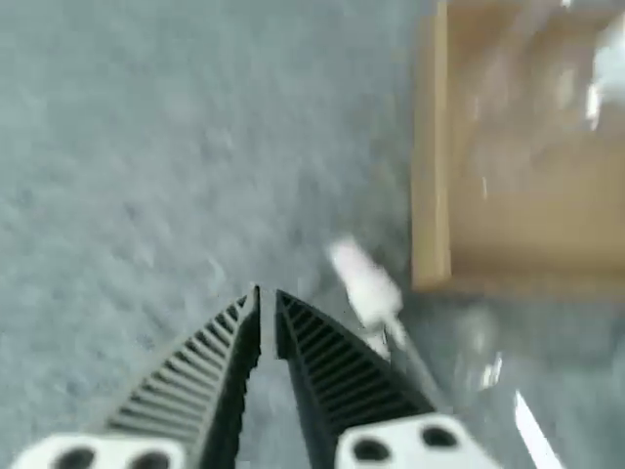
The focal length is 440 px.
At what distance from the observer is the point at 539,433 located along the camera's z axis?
0.703ft

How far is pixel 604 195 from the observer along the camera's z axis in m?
0.252

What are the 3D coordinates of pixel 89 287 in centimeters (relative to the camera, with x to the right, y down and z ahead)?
(-12.5, 2.7, 24.8)

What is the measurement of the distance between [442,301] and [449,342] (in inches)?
0.84

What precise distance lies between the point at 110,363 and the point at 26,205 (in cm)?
11.3

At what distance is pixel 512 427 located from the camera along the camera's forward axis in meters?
0.216

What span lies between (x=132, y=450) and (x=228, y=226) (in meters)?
0.190

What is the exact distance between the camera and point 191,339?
0.335 ft

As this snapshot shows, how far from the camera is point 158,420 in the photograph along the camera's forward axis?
8.0cm

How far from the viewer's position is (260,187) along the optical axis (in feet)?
0.855

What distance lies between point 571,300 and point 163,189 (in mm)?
234

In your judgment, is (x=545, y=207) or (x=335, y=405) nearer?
(x=335, y=405)

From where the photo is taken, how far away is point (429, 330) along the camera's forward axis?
23.1cm

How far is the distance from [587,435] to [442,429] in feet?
0.609

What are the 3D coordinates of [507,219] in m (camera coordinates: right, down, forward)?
(0.111, -0.011, 0.251)

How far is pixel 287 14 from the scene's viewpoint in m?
0.306

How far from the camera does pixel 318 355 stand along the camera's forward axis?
10.3cm

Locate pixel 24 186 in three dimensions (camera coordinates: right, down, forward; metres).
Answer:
(-0.177, -0.033, 0.274)

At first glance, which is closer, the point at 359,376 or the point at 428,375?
the point at 359,376

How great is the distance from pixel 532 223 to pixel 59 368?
0.272 metres
